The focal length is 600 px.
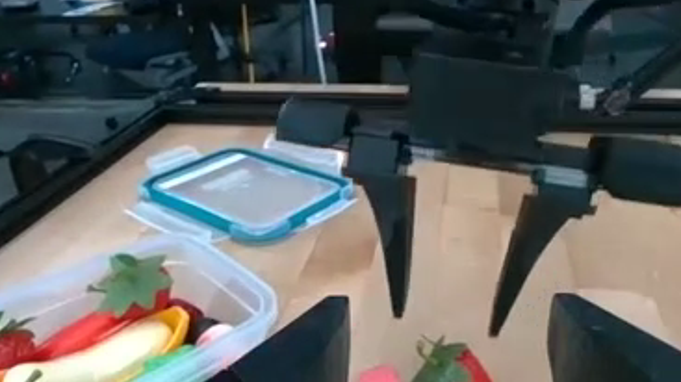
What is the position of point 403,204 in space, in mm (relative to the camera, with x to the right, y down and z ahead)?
(30, 7, 282)

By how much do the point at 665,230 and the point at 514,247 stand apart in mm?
240

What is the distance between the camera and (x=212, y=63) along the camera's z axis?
2444 mm

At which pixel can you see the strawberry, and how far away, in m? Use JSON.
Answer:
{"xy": [449, 371], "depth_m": 0.289}

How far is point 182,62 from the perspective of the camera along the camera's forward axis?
9.630 feet

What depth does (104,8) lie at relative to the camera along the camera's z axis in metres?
1.969

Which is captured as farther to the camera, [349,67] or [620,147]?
[349,67]

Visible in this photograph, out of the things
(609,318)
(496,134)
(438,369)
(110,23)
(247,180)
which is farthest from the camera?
(110,23)

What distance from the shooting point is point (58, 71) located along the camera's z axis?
368.6cm

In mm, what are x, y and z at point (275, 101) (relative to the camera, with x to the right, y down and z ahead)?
(-77, -109, 748)

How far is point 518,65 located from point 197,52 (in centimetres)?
232.8

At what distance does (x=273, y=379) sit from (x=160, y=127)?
0.678 meters

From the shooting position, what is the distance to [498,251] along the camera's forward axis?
17.06 inches

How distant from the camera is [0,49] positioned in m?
3.659

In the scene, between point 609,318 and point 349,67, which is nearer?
point 609,318

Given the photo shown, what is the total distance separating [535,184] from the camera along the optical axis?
0.268 m

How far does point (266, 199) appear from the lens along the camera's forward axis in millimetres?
521

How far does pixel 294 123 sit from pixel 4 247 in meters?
0.311
